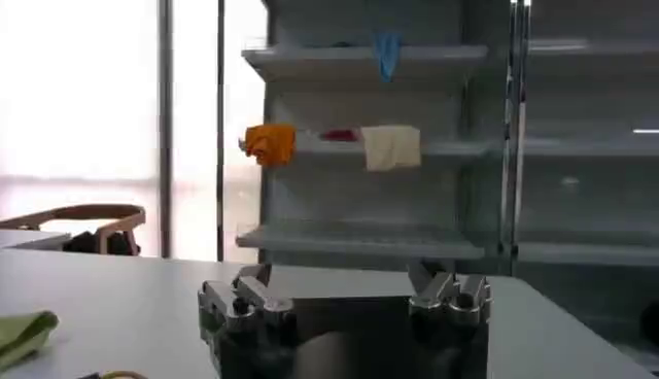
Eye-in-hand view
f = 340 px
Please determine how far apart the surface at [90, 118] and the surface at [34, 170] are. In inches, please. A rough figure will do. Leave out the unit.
20
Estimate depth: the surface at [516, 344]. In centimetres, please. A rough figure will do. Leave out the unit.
41
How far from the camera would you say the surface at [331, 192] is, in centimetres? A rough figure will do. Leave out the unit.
160
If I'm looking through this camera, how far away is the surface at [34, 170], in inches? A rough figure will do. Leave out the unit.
83
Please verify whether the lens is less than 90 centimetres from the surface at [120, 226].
nope
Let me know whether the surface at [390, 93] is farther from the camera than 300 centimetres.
nope
